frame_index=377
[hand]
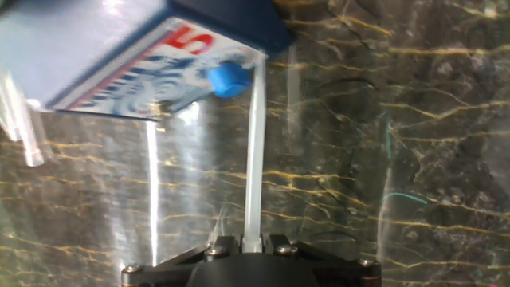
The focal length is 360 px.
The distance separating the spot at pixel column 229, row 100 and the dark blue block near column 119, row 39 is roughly 15.4 centimeters.
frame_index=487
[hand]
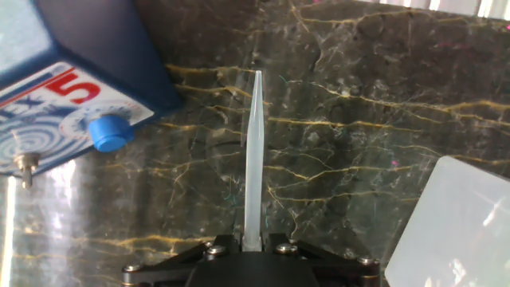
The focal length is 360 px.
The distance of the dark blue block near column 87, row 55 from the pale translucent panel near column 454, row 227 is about 24.9 centimeters.
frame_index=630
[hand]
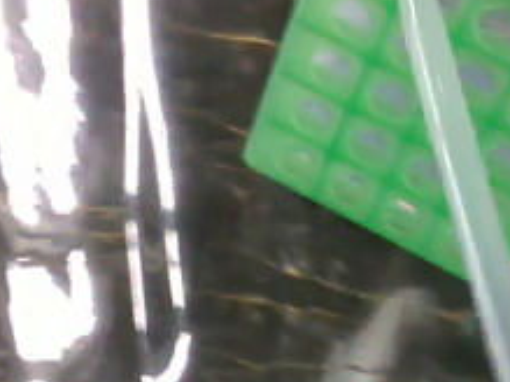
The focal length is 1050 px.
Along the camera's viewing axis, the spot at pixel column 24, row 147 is 55.4 centimeters out.
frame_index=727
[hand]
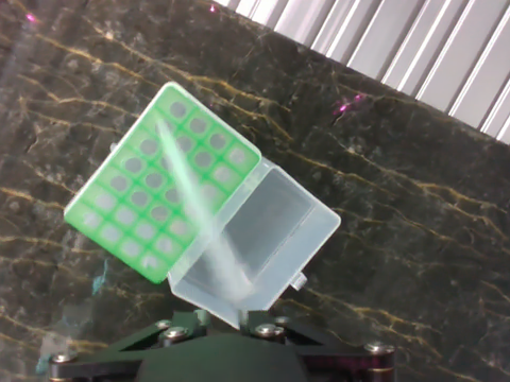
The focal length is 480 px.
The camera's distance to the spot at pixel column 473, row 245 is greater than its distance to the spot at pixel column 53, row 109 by 8.3 centimeters.
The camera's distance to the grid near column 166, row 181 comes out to 33.9 centimeters.
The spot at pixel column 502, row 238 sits 52.8 centimeters from the camera.
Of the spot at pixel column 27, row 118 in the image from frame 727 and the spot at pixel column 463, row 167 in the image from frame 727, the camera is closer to the spot at pixel column 27, row 118 in the image from frame 727.
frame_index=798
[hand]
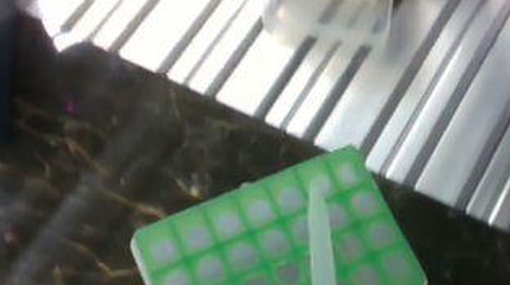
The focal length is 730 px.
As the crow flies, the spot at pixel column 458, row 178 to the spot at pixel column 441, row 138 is 3.4 centimeters.
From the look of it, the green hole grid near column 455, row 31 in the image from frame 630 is 25.4 centimeters from the camera.
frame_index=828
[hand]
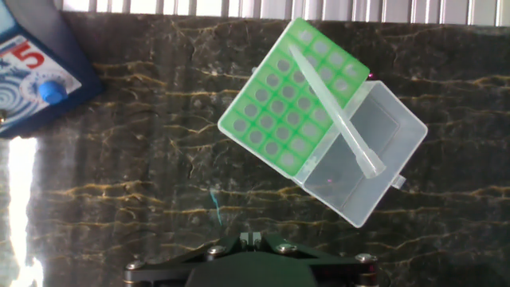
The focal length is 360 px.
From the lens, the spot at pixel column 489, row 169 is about 47.8 centimeters away.
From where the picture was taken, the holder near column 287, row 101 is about 32.5 centimeters away.
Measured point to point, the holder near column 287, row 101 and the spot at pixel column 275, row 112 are 1.5 centimeters apart.
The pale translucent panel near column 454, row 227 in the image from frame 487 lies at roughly 24.7 centimeters from the camera.
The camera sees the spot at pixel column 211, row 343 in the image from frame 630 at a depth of 57.1 centimeters.
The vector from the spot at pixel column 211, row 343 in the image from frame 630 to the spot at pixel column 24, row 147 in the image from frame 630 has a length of 13.9 centimeters.
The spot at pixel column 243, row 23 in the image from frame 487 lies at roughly 28.1 centimeters from the camera.
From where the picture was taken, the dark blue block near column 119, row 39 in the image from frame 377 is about 17.0 centimeters away.
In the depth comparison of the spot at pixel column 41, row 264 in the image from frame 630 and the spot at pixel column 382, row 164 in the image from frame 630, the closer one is the spot at pixel column 382, row 164 in the image from frame 630.
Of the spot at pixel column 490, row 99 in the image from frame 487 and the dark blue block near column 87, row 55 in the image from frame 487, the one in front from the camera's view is the dark blue block near column 87, row 55 in the image from frame 487.
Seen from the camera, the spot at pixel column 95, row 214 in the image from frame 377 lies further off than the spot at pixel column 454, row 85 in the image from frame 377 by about 17.0 centimeters.
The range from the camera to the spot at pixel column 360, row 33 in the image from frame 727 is 47.0 centimeters.
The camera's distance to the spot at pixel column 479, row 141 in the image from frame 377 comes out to 27.2 centimeters.
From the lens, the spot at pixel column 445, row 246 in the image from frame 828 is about 47.3 centimeters away.
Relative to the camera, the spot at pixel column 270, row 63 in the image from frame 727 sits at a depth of 46.1 centimeters.
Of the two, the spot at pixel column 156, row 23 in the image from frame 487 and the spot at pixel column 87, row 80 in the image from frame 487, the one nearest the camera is the spot at pixel column 87, row 80 in the image from frame 487.
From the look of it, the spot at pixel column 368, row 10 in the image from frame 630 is 26.2 centimeters from the camera.
